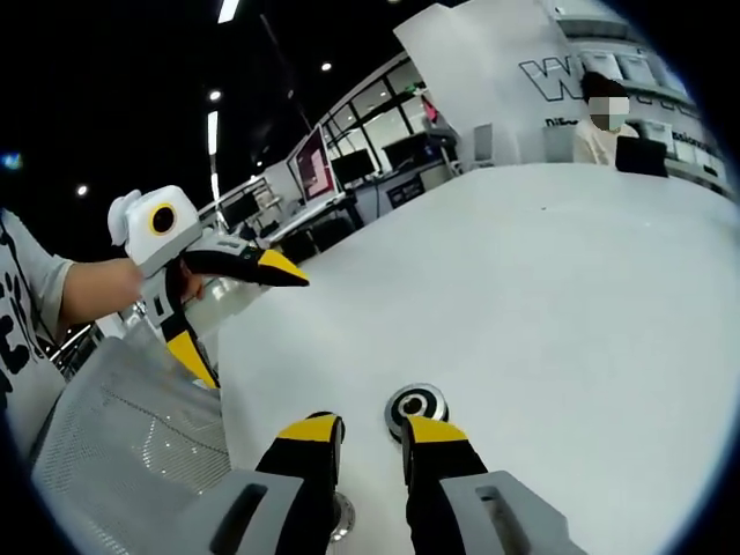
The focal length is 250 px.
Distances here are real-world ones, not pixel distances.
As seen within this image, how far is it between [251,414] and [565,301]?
344 mm

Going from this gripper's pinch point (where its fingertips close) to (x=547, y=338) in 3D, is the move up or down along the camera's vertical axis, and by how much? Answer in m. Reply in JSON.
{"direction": "up", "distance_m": 0.027}

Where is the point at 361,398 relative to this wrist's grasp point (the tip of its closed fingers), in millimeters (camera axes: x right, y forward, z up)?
(-13, 69, -25)

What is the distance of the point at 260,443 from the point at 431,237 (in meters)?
0.41

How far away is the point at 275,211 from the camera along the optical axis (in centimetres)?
394.5

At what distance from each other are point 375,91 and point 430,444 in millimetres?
4263

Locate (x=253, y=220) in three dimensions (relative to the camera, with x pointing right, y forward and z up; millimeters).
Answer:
(-2001, 3678, 1277)

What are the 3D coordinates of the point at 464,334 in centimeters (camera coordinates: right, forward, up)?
(8.3, 20.8, -3.5)

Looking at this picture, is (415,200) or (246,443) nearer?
(246,443)

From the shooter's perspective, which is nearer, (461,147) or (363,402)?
(363,402)

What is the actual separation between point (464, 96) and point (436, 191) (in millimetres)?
1814

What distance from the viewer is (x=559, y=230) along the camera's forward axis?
0.915 ft

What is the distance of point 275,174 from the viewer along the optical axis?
4395 mm

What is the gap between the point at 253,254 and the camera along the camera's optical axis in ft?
0.64

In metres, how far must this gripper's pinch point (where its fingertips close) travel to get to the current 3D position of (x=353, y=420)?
0.07

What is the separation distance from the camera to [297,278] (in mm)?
198

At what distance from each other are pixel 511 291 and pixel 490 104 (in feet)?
7.69

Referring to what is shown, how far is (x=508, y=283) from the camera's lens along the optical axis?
0.783 feet

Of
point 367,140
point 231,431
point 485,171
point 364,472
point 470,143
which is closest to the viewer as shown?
point 364,472

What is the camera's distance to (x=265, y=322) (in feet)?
1.36

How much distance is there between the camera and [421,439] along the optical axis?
7.9 cm

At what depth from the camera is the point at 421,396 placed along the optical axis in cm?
15.1

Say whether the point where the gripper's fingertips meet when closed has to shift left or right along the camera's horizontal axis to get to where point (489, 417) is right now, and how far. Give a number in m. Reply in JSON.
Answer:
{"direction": "right", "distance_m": 0.074}

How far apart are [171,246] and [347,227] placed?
2.36m

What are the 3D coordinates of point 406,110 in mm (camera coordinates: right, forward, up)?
(510, 2821, 2722)

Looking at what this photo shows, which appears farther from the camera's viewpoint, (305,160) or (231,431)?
(305,160)

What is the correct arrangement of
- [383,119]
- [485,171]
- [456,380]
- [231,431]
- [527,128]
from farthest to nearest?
1. [383,119]
2. [527,128]
3. [485,171]
4. [231,431]
5. [456,380]
